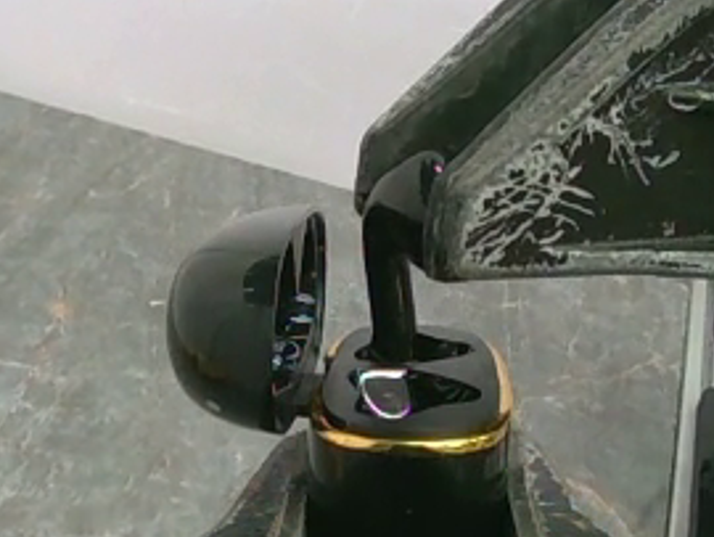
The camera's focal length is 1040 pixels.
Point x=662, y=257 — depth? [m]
Approximately 0.139m.
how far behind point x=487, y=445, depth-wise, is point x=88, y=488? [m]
Approximately 0.374m.
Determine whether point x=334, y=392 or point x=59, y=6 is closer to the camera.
Point x=334, y=392.
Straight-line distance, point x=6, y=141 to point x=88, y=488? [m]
Approximately 0.405m.
